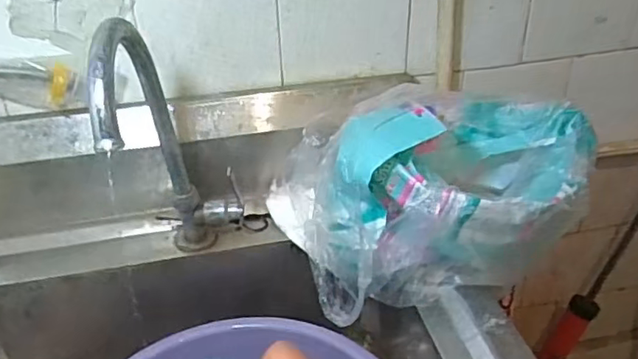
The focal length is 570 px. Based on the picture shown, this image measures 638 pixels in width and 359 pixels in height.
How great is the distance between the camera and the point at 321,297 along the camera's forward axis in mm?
600

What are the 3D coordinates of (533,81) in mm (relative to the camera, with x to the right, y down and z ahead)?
(290, -132, 776)

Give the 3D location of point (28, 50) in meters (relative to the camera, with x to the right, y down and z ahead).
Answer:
(-0.300, -0.133, 0.591)

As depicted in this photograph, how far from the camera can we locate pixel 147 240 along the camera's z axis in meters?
0.65

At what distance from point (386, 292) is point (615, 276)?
64.1 centimetres

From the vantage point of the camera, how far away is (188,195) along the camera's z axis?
1.980ft

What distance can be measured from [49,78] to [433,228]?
0.42m

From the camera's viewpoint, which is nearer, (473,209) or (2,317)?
(473,209)

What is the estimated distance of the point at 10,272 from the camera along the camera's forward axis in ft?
2.00

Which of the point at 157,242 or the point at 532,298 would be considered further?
the point at 532,298

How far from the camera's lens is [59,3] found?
580 mm

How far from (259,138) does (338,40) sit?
0.478 feet

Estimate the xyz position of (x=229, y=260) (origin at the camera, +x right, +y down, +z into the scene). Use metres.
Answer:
(-0.101, 0.091, 0.642)

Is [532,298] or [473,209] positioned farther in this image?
[532,298]

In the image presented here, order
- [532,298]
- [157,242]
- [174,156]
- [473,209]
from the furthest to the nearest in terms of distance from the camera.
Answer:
[532,298], [157,242], [174,156], [473,209]

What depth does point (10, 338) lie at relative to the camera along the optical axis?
2.064ft

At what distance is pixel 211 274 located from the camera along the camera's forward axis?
25.27 inches

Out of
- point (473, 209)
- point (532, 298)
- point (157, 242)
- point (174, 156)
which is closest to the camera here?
point (473, 209)

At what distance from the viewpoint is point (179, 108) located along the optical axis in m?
0.64

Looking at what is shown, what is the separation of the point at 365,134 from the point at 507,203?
141mm

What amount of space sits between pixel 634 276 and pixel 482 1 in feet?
2.10

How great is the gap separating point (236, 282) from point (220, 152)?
152 mm

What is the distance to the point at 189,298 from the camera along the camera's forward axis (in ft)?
2.12
